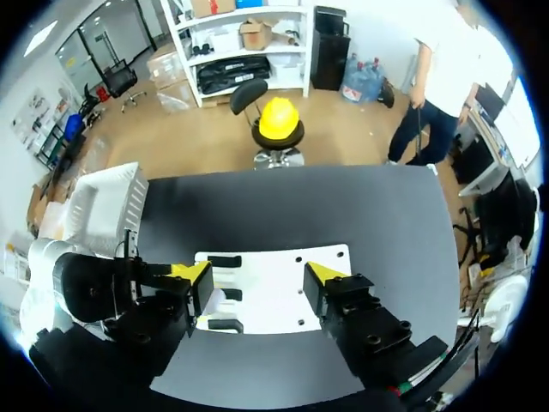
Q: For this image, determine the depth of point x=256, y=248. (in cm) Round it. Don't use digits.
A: thirty-four centimetres
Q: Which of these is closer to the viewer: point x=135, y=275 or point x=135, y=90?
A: point x=135, y=275
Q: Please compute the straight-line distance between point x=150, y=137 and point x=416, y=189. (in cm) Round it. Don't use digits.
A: two hundred sixteen centimetres
